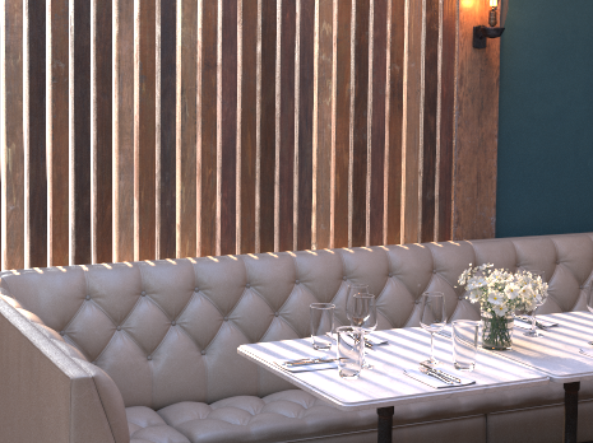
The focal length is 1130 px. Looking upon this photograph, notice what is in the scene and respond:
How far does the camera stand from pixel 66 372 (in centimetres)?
306

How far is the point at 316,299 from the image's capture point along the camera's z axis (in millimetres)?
5042

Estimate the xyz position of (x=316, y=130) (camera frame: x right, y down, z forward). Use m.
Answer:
(0.09, -0.42, 5.21)

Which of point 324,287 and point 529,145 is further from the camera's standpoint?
point 529,145

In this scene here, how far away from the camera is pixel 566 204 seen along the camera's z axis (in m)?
5.97

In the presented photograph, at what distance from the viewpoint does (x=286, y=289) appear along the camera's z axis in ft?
16.3

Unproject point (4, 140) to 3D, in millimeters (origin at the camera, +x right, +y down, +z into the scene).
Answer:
(-1206, -333, 4591)

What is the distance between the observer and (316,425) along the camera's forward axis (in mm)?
4491

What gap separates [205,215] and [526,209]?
179 cm

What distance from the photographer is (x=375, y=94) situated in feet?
17.5

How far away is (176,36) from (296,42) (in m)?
0.60

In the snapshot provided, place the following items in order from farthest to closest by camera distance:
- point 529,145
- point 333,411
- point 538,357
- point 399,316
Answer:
point 529,145 > point 399,316 > point 333,411 > point 538,357

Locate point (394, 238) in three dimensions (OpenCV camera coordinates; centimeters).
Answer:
(47, 8, 547)

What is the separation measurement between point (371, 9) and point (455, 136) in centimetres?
77

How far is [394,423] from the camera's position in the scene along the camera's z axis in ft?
15.3

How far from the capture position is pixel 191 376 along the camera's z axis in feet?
15.5

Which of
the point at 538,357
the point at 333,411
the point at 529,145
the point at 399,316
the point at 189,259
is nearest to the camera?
the point at 538,357

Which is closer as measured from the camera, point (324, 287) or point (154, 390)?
point (154, 390)

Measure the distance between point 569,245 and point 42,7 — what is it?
112 inches

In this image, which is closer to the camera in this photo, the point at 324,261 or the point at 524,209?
the point at 324,261

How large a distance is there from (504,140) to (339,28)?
1.12 metres

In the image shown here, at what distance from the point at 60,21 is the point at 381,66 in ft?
5.12

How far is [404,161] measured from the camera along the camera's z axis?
5.45 meters
